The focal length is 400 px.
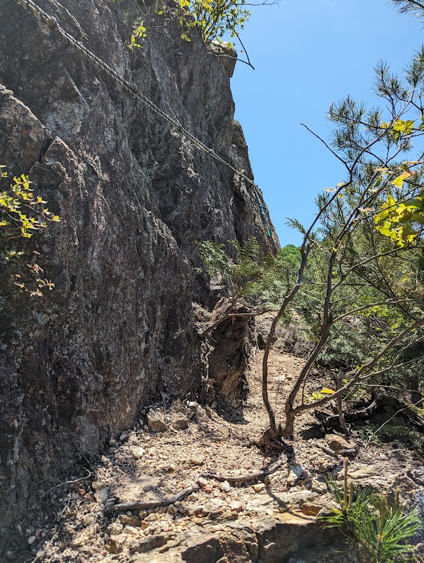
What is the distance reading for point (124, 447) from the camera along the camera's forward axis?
11.2ft

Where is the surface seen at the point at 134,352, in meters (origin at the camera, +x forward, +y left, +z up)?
(3.88, 0.75, -0.69)

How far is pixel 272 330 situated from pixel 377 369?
166cm

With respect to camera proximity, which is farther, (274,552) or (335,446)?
(335,446)

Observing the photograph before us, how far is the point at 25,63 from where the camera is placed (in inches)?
137

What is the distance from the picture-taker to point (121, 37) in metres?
5.02

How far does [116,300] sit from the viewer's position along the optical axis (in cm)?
374

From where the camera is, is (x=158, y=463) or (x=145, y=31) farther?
(x=145, y=31)

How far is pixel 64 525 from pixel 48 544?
5.8 inches

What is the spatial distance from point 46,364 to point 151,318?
1.52 m

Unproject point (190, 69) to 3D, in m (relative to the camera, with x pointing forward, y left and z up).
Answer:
(7.07, 0.39, 3.78)

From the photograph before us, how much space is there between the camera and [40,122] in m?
3.22

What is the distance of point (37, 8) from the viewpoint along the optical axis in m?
3.42

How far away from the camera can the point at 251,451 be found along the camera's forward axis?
385cm

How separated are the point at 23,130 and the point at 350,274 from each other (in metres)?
3.66

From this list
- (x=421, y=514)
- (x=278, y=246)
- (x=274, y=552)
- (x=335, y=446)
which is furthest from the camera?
(x=278, y=246)

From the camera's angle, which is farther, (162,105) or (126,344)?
(162,105)

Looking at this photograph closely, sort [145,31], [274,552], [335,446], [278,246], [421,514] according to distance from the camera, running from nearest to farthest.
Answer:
[274,552] < [421,514] < [335,446] < [145,31] < [278,246]

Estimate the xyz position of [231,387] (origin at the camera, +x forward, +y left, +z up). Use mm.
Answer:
(5516, -264, -1470)

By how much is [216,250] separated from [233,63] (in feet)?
20.4

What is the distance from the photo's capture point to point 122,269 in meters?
3.87

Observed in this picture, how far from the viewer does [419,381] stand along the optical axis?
458 cm

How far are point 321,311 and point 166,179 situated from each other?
2.76m
